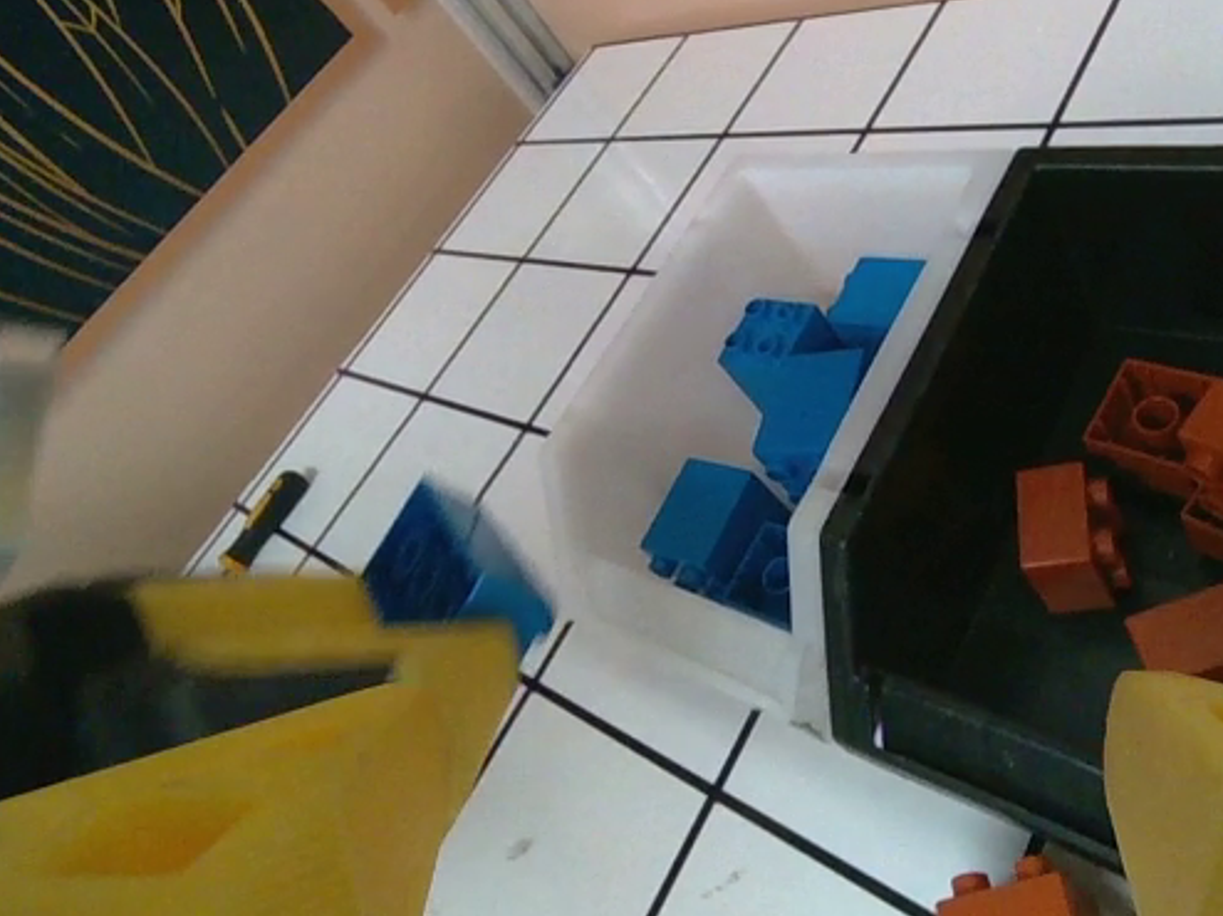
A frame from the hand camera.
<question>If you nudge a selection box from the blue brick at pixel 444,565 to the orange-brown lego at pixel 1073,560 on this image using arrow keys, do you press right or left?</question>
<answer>Right</answer>
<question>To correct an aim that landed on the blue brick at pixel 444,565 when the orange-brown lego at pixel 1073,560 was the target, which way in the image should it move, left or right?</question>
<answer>Right</answer>
